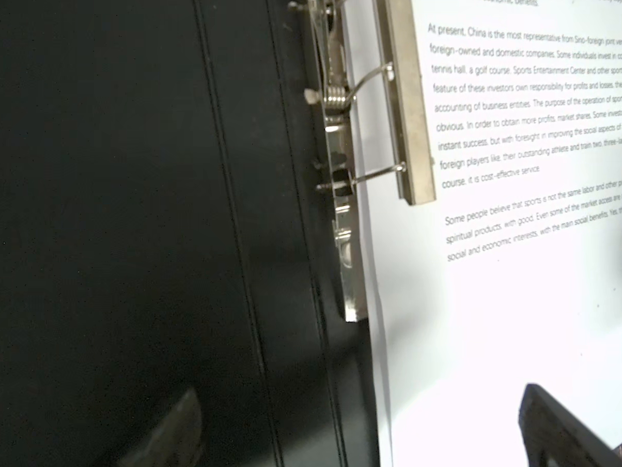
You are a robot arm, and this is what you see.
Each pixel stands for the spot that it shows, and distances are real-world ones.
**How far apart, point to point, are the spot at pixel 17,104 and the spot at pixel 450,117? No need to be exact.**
about 0.12 meters

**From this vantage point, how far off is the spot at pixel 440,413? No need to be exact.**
about 0.13 meters

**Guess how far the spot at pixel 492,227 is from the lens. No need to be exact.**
about 0.13 meters

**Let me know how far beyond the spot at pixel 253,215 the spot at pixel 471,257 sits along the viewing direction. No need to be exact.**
about 0.02 meters

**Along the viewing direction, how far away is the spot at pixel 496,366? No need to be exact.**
about 0.13 meters

